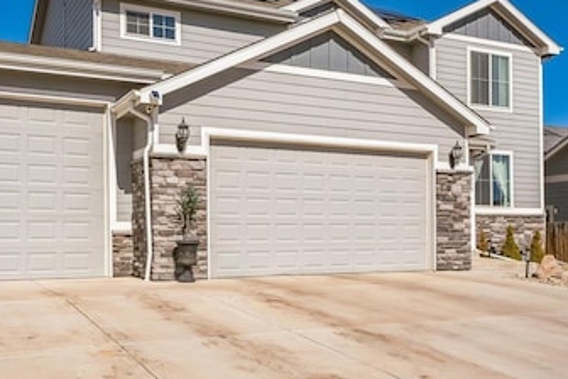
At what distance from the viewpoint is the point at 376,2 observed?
21.5 meters

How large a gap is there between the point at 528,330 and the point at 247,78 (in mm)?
6508

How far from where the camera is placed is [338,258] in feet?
39.7

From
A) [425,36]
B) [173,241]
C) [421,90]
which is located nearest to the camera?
[173,241]

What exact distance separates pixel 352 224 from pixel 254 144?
2525mm

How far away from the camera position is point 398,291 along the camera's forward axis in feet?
32.8

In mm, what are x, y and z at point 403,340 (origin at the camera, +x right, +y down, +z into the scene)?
(1311, 1667, 6856)

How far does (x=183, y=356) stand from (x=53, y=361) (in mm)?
1164

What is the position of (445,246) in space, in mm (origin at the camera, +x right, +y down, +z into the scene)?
(3364, 1188, 13109)

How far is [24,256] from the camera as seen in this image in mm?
10664

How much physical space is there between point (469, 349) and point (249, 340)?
2334 millimetres

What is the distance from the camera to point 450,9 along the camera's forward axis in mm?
18295

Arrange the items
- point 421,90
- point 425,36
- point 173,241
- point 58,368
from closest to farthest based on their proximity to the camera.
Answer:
1. point 58,368
2. point 173,241
3. point 421,90
4. point 425,36

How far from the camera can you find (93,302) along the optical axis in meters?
8.32

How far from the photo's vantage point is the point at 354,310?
8372 millimetres

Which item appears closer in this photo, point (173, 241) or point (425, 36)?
point (173, 241)

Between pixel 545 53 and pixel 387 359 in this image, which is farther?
pixel 545 53

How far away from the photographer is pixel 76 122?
1131 centimetres

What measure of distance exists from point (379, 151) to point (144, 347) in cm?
775

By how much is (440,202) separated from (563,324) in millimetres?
5268

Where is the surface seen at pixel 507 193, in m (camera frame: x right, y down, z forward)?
(6.68, 0.14, 18.88)

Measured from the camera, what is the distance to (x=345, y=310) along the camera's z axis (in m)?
8.36

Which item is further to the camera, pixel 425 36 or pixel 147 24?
pixel 425 36
